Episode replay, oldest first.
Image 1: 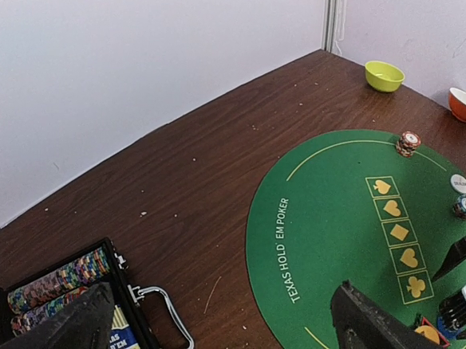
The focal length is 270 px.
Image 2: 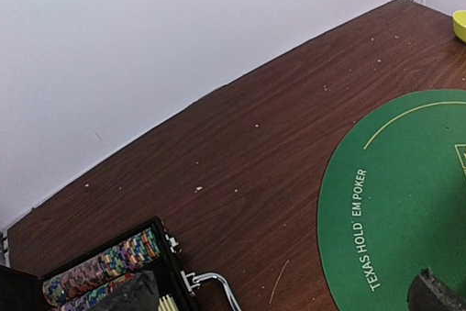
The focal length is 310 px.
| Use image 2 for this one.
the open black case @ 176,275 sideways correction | 11.8 centimetres left. |
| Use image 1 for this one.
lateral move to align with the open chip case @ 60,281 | 22.0 centimetres left. |
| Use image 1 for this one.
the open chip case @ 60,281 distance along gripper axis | 13.8 centimetres. |
